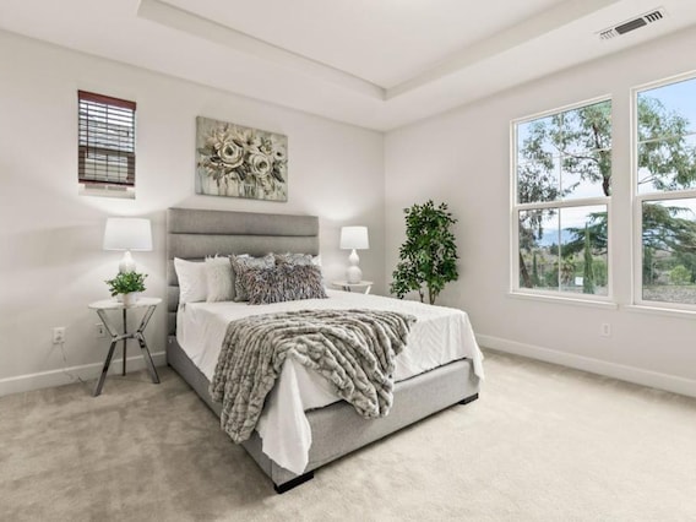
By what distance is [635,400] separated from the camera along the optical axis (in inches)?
110

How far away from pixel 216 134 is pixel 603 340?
13.3ft

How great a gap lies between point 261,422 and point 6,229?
101 inches

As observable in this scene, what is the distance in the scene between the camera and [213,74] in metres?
3.52

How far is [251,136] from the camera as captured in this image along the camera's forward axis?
4054 millimetres

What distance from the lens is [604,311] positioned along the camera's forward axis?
3.33 m

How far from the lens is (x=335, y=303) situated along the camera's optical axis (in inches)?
121

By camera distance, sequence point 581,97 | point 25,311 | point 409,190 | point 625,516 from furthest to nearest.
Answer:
point 409,190, point 581,97, point 25,311, point 625,516

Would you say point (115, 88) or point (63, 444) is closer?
point (63, 444)

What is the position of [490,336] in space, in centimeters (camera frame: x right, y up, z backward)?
(155, -82, -418)

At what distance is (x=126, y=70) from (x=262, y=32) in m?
1.27

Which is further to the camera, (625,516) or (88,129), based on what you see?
(88,129)

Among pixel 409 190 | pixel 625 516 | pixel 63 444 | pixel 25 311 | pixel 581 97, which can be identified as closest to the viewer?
pixel 625 516

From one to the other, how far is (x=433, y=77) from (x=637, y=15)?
160 cm

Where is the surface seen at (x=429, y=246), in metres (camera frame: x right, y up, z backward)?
(0.92, 0.16, -4.32)

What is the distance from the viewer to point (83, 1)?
2507 millimetres

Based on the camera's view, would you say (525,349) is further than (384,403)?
Yes

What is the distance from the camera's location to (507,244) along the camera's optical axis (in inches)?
158

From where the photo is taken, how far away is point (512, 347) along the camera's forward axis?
3979 mm

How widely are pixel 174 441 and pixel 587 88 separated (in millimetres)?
4215

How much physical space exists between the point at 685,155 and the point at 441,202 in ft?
7.25

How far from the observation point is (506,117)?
4.00 metres

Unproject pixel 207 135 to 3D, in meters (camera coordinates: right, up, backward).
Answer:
(-1.39, 1.24, -3.76)
